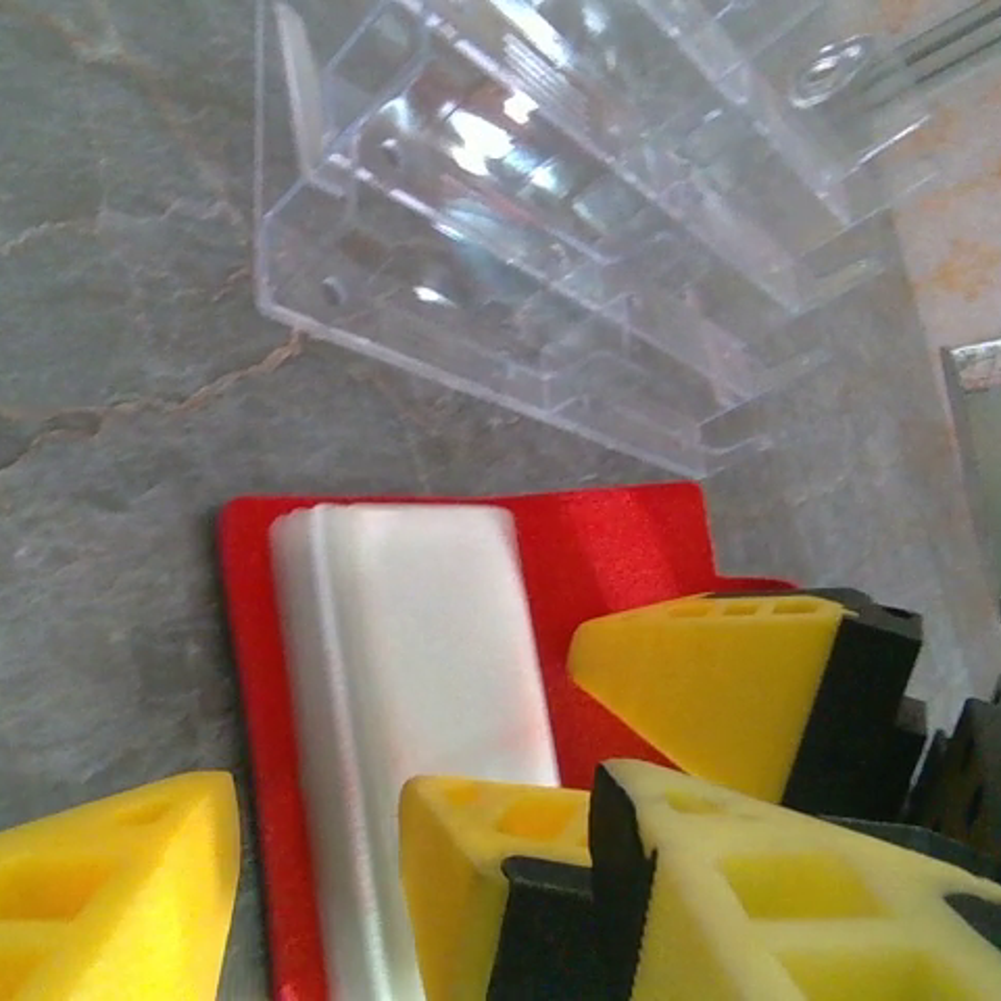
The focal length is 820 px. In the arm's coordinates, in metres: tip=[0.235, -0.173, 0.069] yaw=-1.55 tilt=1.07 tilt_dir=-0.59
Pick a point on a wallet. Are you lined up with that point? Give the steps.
Wallet: pixel (626, 545)
Where the gripper would land if lowered vertically: (149, 806)
Error right in the image ≈ 0.136 m
Error up in the image ≈ 0.070 m
Image right, in the arm's axes = (cos(yaw), sin(yaw)) = (cos(-1.55), sin(-1.55)) = (0.021, -1.000)
Image up, in the arm's axes = (-sin(yaw), cos(yaw)) = (1.000, 0.021)
Move = error right × image right + error up × image up = 0.136 × (0.021, -1.000) + 0.070 × (1.000, 0.021) = (0.073, -0.135) m
Target = tip + move = (0.235, -0.173) + (0.073, -0.135) = (0.308, -0.308) m
Distance to move = √(0.073² + (-0.135)²) = 0.153 m
Lined up (within 0.02 m)? 0.153 ≥ 0.02, so no
